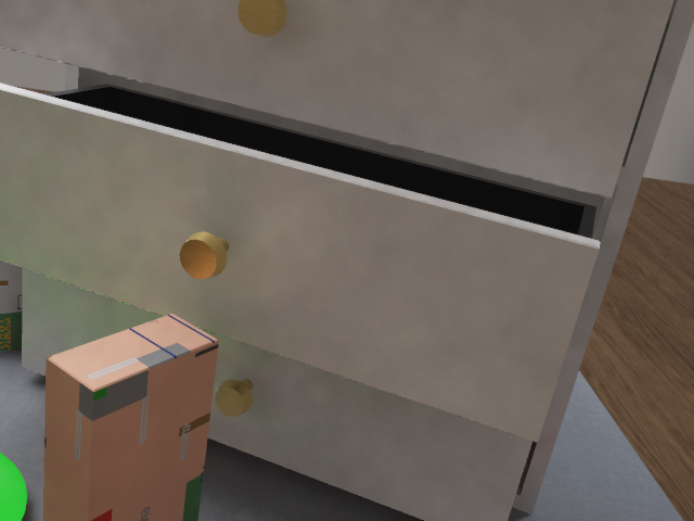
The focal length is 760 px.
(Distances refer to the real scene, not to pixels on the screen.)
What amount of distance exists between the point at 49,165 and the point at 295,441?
26.3cm

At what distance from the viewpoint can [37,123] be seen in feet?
1.557

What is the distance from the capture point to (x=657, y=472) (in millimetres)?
2057

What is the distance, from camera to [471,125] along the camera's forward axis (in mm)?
424

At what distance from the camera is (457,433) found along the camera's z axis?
0.522 meters

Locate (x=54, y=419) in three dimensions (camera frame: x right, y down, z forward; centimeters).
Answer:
(-15.1, 8.2, 38.9)

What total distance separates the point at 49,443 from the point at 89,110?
19.9cm

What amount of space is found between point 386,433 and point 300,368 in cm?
7.7

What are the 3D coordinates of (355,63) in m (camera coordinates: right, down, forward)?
(0.005, -0.113, 0.435)

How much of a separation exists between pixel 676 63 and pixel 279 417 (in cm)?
36.3

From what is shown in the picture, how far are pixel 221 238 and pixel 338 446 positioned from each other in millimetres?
196

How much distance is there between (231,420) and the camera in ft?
1.920

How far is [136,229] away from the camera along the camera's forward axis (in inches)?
18.67

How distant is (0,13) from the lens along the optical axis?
1.660ft

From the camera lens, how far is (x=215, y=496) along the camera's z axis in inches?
22.05

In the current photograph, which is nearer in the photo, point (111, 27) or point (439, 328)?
point (439, 328)

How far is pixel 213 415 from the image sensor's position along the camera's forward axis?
1.935 feet

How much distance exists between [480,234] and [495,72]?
0.293ft

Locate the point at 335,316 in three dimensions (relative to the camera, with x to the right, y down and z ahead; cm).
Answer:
(-0.7, 3.3, 44.5)
